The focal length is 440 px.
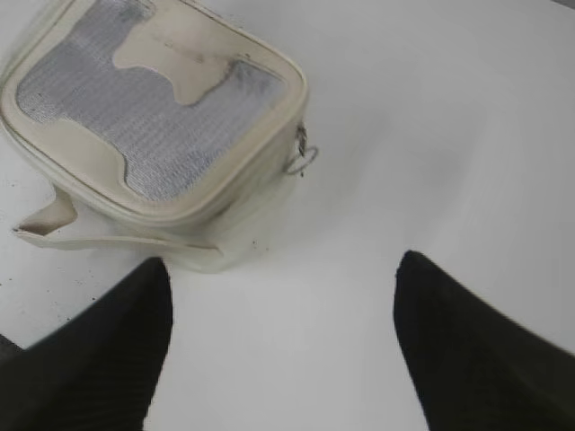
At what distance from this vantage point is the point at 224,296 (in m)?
0.35

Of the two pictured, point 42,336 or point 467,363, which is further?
point 42,336

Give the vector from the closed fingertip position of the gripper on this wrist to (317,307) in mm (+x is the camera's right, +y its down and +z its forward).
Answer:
(23, 60, 224)

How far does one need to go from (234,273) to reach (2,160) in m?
0.24

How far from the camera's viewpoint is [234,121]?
256 millimetres

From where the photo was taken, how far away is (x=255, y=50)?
273 millimetres

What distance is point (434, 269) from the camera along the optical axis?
107 millimetres

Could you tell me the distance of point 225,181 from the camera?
0.803 feet

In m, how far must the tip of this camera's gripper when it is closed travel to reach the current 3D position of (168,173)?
0.15

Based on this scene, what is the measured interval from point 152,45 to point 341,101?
0.19 m

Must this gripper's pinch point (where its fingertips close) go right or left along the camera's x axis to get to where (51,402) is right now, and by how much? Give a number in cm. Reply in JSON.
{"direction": "left", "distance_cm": 3.2}

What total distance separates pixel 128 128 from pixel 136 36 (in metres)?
0.07

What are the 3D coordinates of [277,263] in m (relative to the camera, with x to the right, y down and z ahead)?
(-0.010, 0.053, 0.359)

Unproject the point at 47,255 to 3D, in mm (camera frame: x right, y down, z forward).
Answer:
(-199, 46, 366)

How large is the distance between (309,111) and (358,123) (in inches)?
1.84

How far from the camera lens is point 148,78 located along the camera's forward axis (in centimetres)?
27.2

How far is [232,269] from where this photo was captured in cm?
35.8

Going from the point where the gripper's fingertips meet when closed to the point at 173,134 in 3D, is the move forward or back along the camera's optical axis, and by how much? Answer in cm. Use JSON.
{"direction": "forward", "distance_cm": 13.4}

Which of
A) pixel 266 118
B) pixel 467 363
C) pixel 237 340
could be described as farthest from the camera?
pixel 237 340

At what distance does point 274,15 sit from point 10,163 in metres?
0.29

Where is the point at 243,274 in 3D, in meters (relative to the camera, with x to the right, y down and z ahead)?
(-0.037, 0.061, 0.357)

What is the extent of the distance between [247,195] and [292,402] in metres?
0.15

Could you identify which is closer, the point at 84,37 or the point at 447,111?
the point at 84,37

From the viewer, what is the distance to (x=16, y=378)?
6.8cm

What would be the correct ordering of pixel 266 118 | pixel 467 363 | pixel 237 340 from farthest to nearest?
1. pixel 237 340
2. pixel 266 118
3. pixel 467 363

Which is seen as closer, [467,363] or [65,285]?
[467,363]

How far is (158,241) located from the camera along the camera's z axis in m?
0.27
